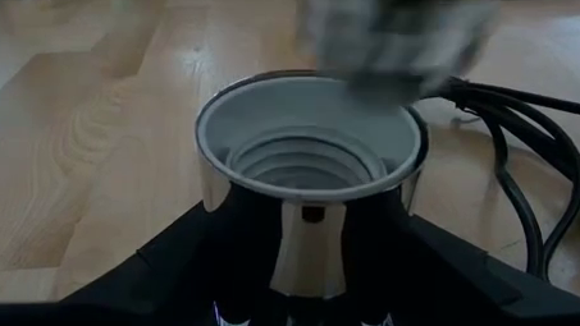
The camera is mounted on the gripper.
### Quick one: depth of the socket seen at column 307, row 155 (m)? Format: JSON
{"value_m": 0.123}

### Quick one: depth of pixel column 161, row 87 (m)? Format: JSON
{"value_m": 0.265}

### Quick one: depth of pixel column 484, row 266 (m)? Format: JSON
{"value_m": 0.065}

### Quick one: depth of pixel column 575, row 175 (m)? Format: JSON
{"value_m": 0.176}

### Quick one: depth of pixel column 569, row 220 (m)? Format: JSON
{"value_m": 0.164}

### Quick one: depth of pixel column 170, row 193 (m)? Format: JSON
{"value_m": 0.181}

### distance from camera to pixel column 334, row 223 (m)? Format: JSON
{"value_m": 0.076}

